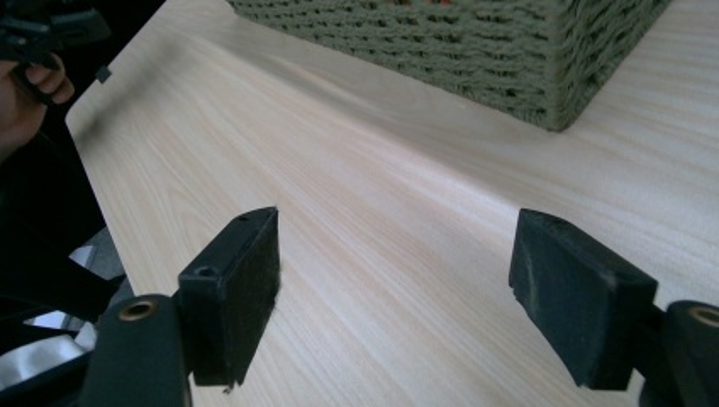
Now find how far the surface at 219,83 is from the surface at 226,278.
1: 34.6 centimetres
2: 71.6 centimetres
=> 1
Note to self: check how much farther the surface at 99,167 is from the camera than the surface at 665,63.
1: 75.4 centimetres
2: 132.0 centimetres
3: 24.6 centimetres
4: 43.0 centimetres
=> 3
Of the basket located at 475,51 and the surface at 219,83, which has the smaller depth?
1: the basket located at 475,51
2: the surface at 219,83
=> 1
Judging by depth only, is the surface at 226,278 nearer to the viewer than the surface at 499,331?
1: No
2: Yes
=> 2
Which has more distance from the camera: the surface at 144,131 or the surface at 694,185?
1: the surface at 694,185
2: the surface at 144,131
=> 2
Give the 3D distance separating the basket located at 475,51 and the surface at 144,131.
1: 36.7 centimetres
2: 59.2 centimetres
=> 1
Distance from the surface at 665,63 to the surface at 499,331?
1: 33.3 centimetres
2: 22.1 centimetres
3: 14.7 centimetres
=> 3
